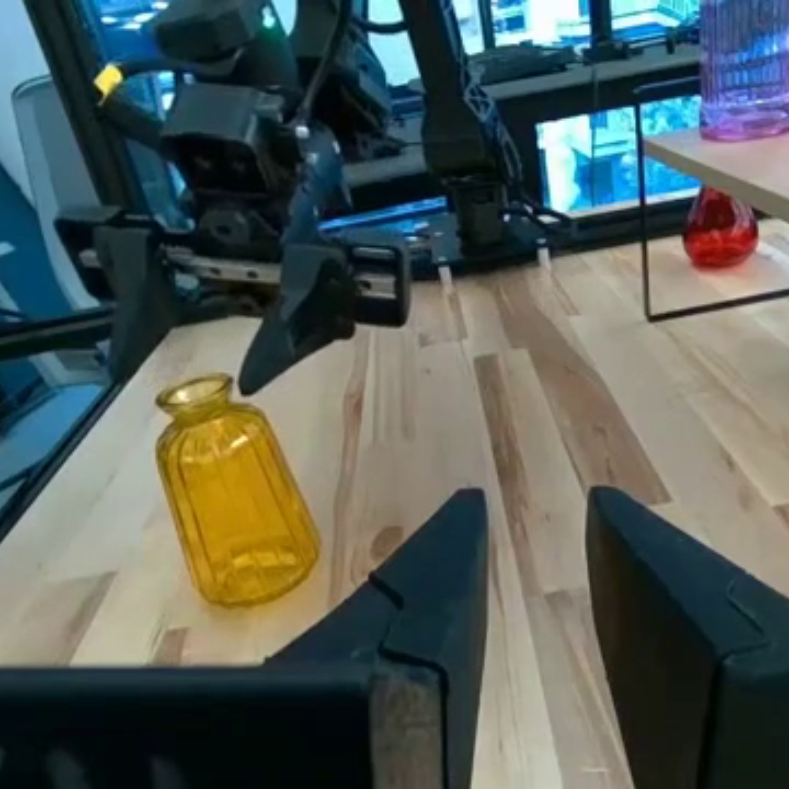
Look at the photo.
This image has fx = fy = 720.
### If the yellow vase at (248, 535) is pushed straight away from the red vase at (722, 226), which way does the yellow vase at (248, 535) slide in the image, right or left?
left

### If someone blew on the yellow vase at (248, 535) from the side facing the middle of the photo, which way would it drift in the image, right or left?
left

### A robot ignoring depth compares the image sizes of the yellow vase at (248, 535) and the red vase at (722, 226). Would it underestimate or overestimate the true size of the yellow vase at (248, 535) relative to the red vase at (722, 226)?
overestimate

